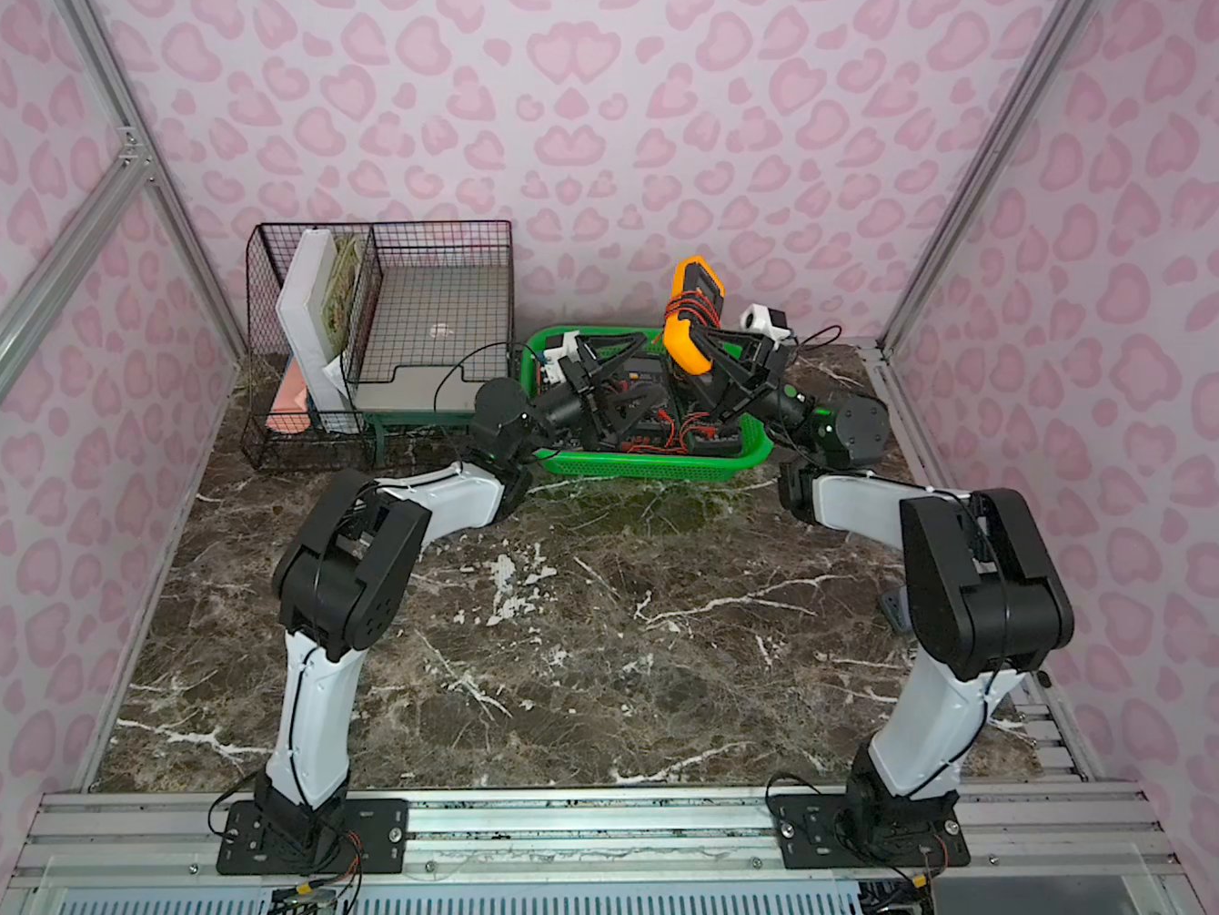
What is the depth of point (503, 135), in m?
0.975
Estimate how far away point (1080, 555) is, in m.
0.870
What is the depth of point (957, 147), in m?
0.984
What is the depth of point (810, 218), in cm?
107.5
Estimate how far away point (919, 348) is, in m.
1.202
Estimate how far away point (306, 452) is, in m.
1.095
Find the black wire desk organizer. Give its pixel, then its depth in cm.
(369, 323), 105.3 cm
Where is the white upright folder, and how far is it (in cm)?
(317, 307), 95.7 cm
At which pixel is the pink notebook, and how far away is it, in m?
(287, 415), 1.045 m
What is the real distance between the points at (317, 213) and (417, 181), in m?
0.170
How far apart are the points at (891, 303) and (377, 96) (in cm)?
92.5
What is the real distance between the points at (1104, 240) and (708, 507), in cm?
58.7
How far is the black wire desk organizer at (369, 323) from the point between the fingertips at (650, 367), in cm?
46.4
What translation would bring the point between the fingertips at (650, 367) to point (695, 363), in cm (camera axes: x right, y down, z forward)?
3.8, -0.1, -6.3
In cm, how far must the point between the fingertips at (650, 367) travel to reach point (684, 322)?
8.7
